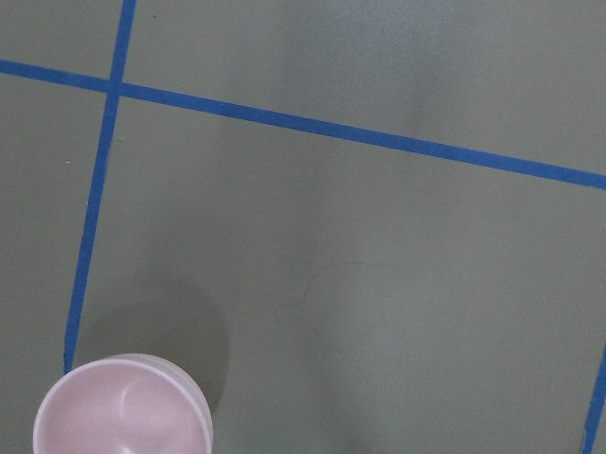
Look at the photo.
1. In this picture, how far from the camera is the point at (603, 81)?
~13 inches
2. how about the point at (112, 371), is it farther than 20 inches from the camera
No
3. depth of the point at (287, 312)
~13 inches
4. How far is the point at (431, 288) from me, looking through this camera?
~13 inches
